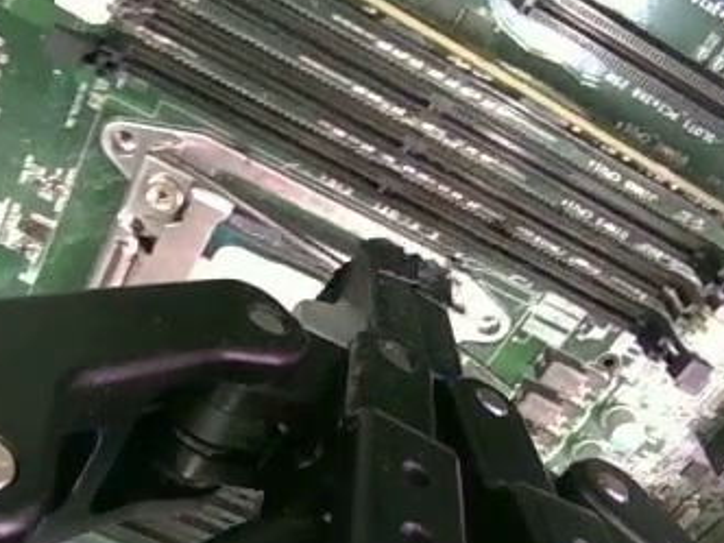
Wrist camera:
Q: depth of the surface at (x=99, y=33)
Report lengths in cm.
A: 16.8 centimeters
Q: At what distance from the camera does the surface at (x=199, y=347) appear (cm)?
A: 9.7 centimeters
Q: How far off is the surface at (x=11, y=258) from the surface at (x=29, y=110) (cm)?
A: 3.7 centimeters
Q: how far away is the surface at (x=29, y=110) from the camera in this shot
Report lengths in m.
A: 0.187 meters
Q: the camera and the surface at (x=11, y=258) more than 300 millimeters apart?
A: no
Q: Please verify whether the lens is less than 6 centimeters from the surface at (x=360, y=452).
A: no
